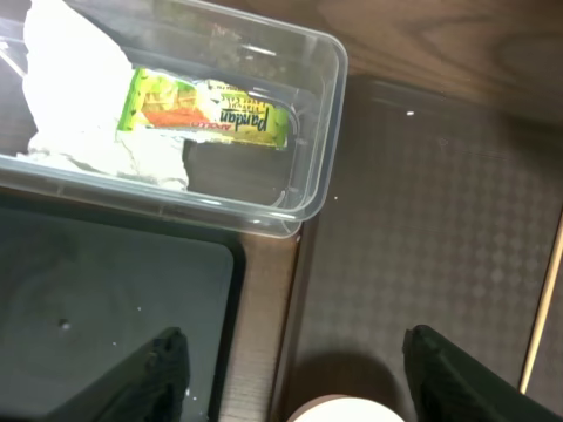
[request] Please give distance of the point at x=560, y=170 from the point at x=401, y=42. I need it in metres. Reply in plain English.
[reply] Measured point to point, the point at x=560, y=170 and the point at x=401, y=42 are 0.210 m apart.
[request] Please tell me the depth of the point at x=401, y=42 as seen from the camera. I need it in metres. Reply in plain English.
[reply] The image puts the point at x=401, y=42 at a depth of 0.390 m.
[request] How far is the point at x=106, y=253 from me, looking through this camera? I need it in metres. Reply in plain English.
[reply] The point at x=106, y=253 lies at roughly 0.321 m from the camera.
